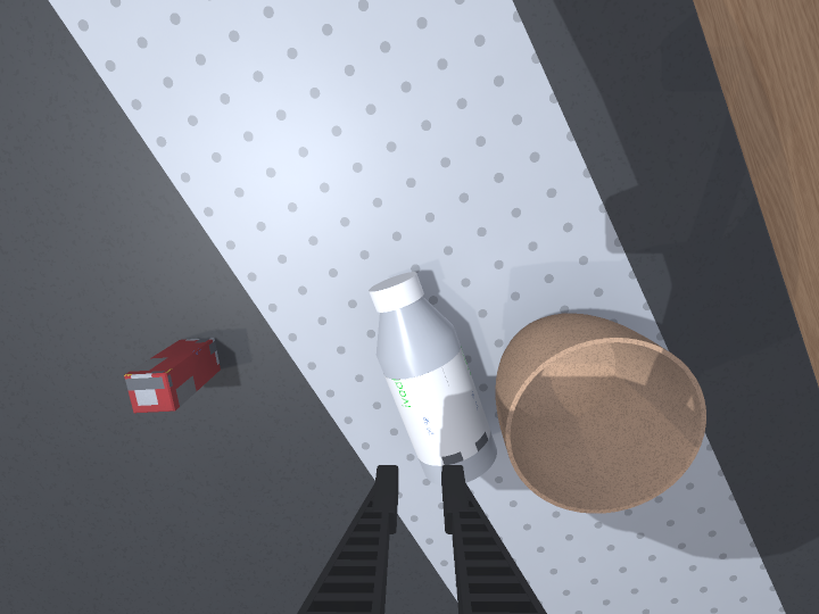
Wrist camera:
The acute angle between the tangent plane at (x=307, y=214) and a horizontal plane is 0°.
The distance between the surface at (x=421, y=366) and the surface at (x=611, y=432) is 135 mm.
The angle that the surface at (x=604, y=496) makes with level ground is 89°.
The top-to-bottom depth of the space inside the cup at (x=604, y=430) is 75 mm.
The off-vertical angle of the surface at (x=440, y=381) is 70°.
